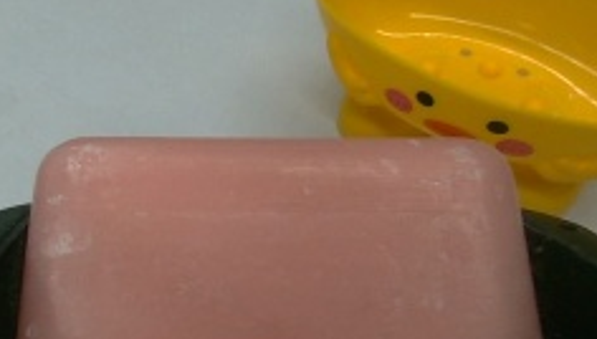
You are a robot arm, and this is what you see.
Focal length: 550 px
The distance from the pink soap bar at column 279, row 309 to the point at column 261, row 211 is 1.5 centimetres.
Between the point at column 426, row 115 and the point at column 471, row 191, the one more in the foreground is the point at column 471, row 191.
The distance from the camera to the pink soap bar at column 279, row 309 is 7.6 centimetres.
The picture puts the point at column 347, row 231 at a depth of 8.2 centimetres.
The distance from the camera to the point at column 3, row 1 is 26.8 centimetres.
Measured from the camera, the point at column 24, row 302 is 7.5 centimetres away.
